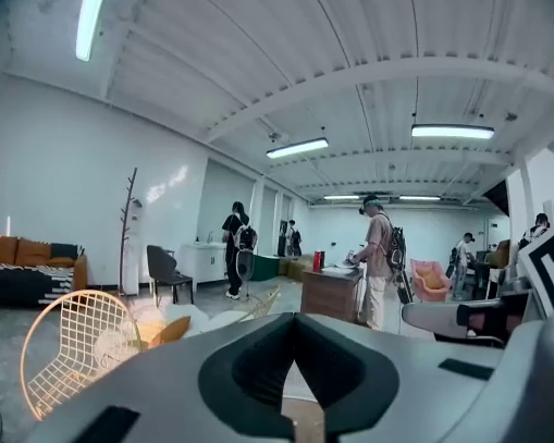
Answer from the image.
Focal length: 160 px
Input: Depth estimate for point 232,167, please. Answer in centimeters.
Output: 389.7 cm
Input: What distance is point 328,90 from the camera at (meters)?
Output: 1.564 m
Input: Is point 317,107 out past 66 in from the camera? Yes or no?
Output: yes
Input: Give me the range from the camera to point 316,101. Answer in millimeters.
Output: 2013 mm
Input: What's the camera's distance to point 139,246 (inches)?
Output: 89.6 in
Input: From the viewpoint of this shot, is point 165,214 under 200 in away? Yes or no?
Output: yes
